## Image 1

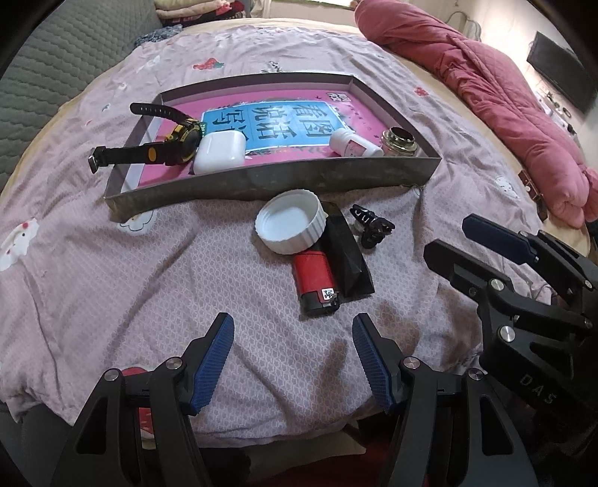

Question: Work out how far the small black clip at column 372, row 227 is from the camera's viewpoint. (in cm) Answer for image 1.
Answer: 17.3 cm

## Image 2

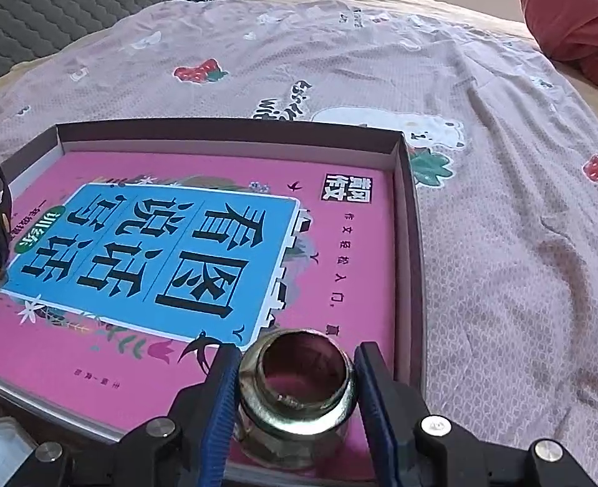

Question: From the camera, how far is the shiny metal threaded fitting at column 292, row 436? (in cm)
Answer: 9.7 cm

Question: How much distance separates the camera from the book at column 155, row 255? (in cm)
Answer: 19.7 cm

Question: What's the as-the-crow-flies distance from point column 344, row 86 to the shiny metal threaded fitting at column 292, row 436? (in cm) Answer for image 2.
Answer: 40.2 cm

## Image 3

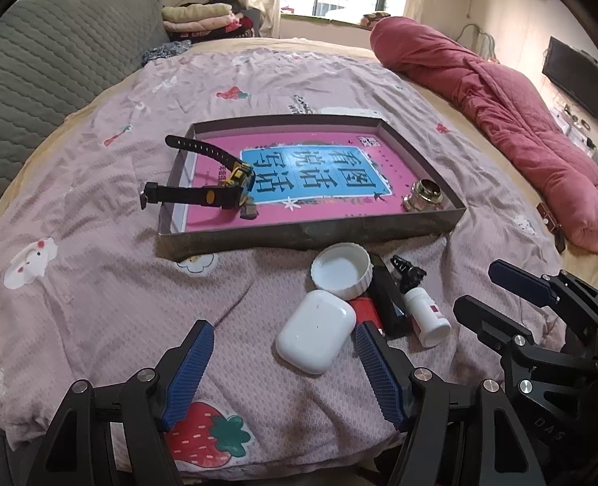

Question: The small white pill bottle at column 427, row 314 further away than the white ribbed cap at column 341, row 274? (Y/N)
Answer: N

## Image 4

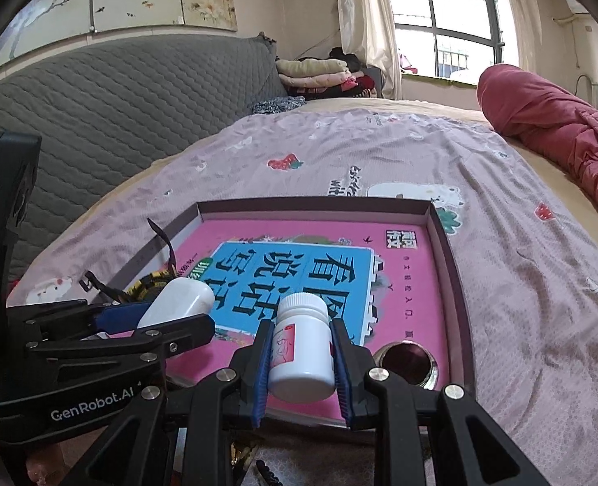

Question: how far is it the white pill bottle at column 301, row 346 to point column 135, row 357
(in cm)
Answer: 6.5 cm

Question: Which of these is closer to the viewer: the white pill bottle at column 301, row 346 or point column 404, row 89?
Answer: the white pill bottle at column 301, row 346

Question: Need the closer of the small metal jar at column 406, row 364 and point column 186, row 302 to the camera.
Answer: the small metal jar at column 406, row 364

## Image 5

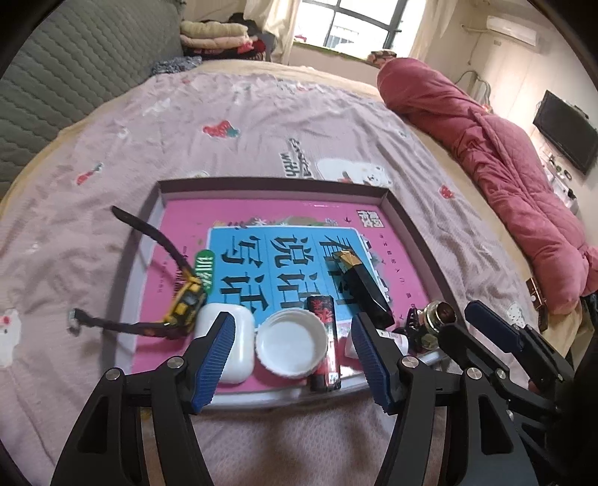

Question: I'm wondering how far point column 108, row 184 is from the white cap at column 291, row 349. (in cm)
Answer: 32.3 cm

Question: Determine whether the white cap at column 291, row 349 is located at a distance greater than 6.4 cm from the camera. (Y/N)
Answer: Y

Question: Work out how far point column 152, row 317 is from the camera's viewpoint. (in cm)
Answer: 16.0 cm

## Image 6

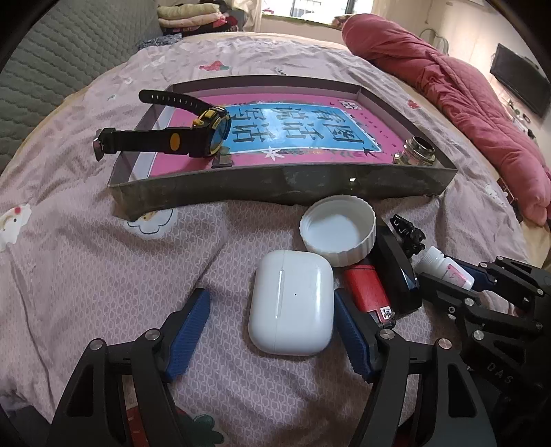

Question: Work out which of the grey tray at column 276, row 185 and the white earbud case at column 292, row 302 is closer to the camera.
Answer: the white earbud case

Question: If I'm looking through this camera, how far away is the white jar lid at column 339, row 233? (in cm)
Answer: 12.8 cm

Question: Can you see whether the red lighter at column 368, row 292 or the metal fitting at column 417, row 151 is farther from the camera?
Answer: the metal fitting

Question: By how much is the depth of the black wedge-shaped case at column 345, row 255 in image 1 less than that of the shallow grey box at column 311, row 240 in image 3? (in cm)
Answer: 6.2 cm

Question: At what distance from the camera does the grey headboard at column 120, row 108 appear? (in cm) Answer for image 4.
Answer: 58.6 cm

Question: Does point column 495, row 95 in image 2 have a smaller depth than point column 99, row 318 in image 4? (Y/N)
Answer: N

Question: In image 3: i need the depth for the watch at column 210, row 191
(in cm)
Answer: 20.4 cm

